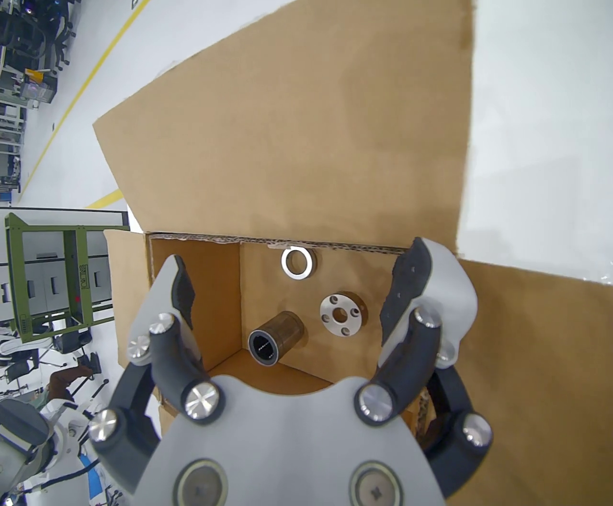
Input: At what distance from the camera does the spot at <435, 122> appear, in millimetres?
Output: 89 millimetres
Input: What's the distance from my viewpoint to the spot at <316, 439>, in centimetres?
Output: 5.0 centimetres
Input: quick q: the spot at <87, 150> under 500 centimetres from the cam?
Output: yes
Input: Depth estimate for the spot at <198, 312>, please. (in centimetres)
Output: 35.8 centimetres
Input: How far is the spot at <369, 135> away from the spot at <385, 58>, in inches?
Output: 1.2 inches
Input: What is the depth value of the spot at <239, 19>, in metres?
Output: 1.193 metres
